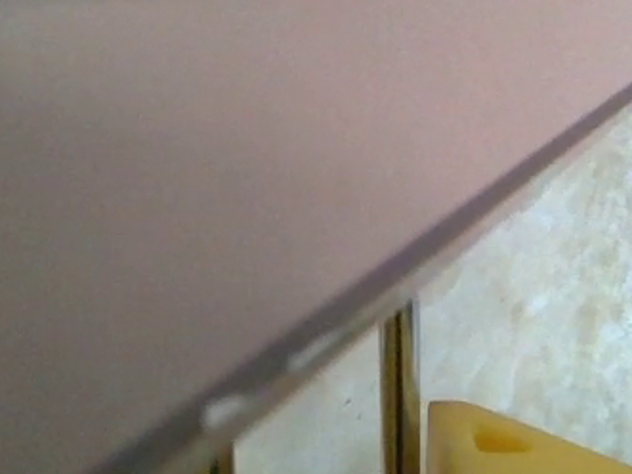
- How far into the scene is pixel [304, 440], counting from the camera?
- About 18.1 cm.
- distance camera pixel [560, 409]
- About 32.9 cm.
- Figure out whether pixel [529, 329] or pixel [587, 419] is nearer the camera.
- Pixel [529, 329].
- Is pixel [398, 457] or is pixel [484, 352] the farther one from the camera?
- Pixel [484, 352].
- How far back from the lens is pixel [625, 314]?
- About 39.0 cm.
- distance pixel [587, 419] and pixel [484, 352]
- About 13.7 cm.
